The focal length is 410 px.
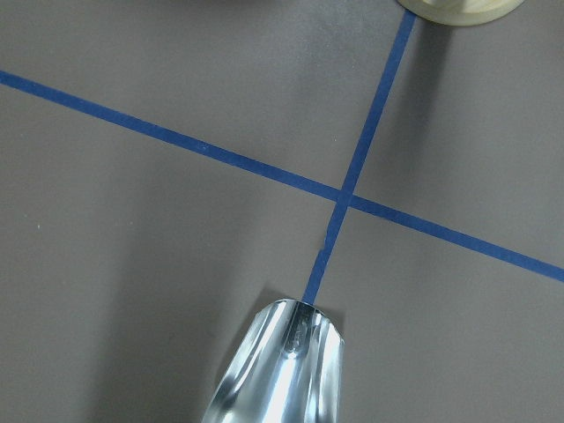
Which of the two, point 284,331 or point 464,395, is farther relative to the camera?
point 464,395

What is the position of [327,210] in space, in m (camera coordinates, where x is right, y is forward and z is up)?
(0.035, 0.323, 0.000)

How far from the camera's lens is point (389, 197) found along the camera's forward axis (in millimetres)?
324

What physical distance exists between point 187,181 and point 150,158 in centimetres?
3.4

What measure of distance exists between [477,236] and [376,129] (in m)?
0.118

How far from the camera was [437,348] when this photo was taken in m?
0.326

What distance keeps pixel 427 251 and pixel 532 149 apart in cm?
11.7

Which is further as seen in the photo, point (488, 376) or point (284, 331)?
point (488, 376)

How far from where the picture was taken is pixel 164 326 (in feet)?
1.056

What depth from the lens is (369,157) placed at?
323 millimetres

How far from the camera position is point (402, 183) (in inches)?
12.75

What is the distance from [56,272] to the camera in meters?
0.320

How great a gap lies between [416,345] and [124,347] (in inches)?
9.11

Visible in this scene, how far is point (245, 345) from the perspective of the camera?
304mm

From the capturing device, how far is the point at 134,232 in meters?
0.321

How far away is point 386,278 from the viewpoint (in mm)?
324

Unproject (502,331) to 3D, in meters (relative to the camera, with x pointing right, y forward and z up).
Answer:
(0.176, 0.327, -0.098)

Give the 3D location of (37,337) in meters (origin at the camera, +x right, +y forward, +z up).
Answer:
(-0.194, 0.320, -0.101)

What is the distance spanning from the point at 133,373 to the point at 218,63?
0.254 meters

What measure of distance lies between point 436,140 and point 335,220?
103mm
